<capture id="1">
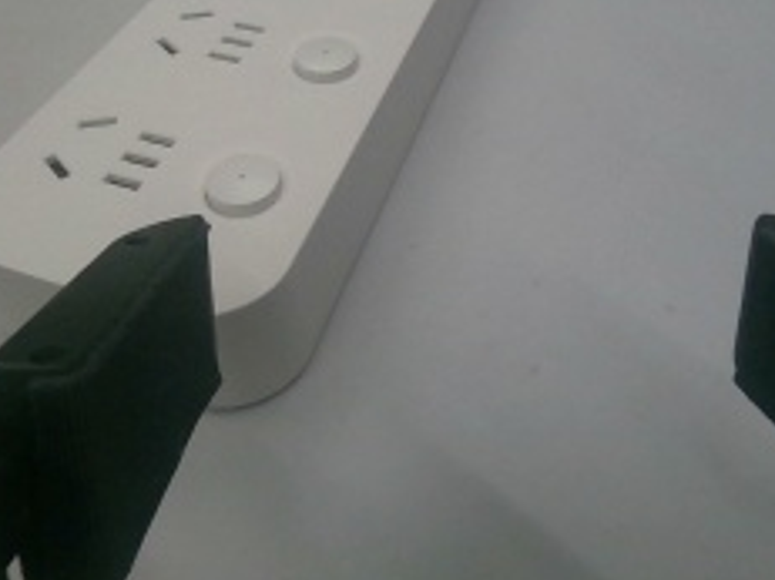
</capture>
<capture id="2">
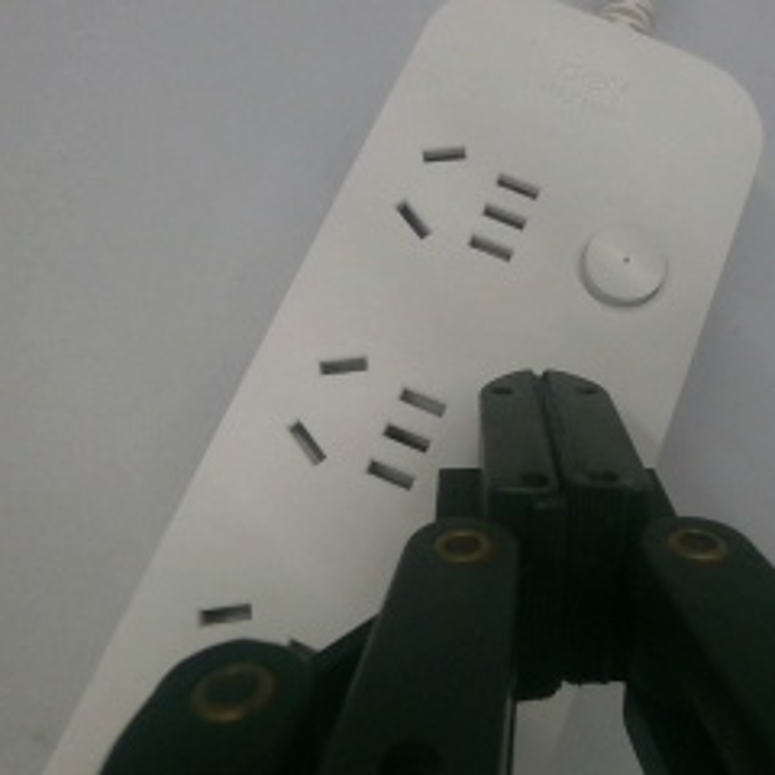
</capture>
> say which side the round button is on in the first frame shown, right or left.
left
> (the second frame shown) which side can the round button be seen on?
right
